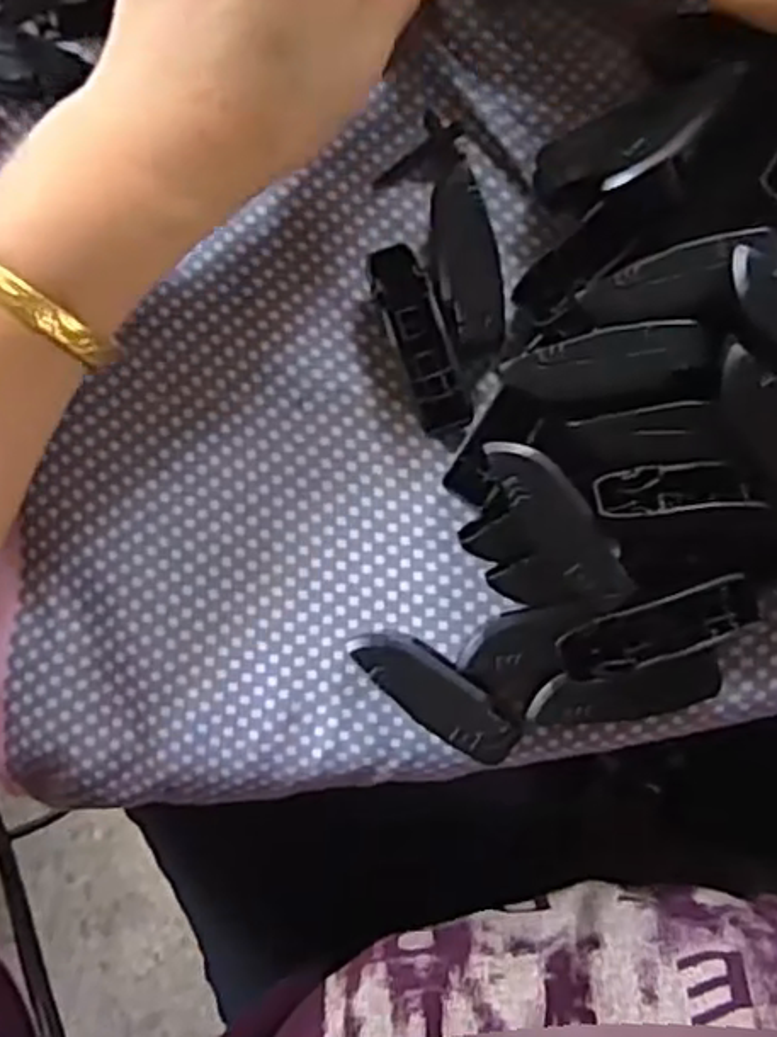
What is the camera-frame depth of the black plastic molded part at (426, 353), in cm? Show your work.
Opposite edges: (385, 247), (457, 434)
Actual size across the view ≈ 5.9 cm
Size in the image = √((457 - 385)² + (434 - 247)²) = 200 px
Focal length ≈ 980 px
Depth = focal length · actual size / size in the image = 980 · 5.9 / 200 = 28.9 cm
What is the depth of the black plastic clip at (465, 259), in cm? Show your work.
Opposite edges: (440, 177), (495, 359)
Actual size across the view ≈ 5.6 cm
Size in the image = √((495 - 440)² + (359 - 177)²) = 190 px
Depth = focal length · actual size / size in the image = 980 · 5.6 / 190 = 28.9 cm
